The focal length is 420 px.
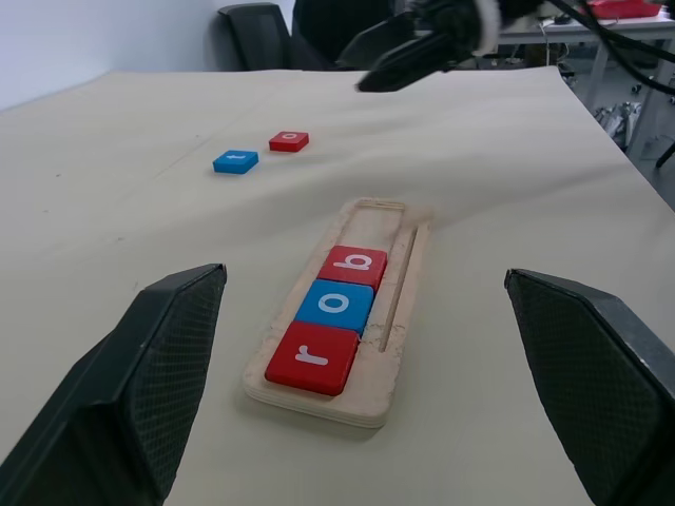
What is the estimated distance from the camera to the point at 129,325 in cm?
6.7

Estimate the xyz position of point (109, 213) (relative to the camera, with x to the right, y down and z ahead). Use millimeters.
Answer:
(-179, -33, 324)

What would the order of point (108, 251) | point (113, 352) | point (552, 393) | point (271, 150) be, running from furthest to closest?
1. point (271, 150)
2. point (108, 251)
3. point (552, 393)
4. point (113, 352)

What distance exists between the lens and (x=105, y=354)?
0.202 ft

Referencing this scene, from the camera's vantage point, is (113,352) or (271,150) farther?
(271,150)

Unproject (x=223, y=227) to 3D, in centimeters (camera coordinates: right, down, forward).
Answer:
(-8.1, -2.0, 29.4)

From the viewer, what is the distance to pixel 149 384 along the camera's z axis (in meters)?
0.063

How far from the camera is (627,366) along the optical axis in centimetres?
6.3

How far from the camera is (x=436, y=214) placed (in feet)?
0.967

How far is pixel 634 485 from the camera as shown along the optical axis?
0.061 m

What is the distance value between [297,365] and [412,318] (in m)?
0.068

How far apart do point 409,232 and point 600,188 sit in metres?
0.165

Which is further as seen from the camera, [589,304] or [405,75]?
[405,75]

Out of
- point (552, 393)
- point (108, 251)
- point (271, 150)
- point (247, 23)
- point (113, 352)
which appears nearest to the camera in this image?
point (113, 352)

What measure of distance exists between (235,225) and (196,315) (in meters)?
0.219

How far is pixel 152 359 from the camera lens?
64 millimetres

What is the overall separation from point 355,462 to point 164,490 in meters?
0.095

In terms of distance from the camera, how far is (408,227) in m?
0.280

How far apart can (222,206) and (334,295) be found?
159 mm

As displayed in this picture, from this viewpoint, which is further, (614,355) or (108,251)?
(108,251)

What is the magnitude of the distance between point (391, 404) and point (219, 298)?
0.318 ft

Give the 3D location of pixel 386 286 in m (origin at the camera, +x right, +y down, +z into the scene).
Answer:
(0.026, 0.017, 0.223)

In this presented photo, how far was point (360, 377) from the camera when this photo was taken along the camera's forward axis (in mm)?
174
